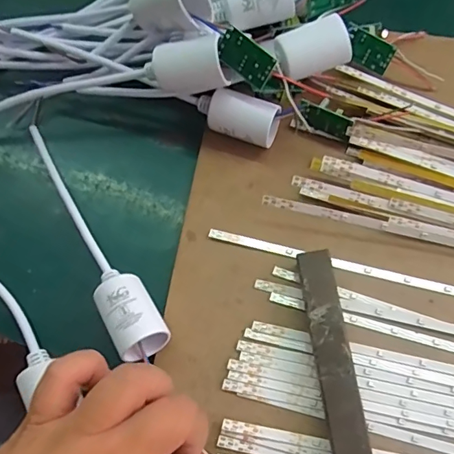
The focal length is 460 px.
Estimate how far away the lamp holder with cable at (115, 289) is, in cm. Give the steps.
Opposite edges: (29, 128), (153, 355)
Actual size: about 15.8 cm
Apparent size = sqrt((153 - 29)^2 + (355 - 128)^2) = 259 px
Distance = focal length * actual size / apparent size = 460 * 15.8 / 259 = 28.1 cm
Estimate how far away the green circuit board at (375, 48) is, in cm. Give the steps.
Opposite edges: (349, 29), (394, 55)
Actual size: about 3.6 cm
Apparent size = sqrt((394 - 349)^2 + (55 - 29)^2) = 52 px
Distance = focal length * actual size / apparent size = 460 * 3.6 / 52 = 31.8 cm
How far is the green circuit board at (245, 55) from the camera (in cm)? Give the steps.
Opposite edges: (219, 38), (281, 87)
Actual size: about 4.7 cm
Apparent size = sqrt((281 - 219)^2 + (87 - 38)^2) = 79 px
Distance = focal length * actual size / apparent size = 460 * 4.7 / 79 = 27.4 cm
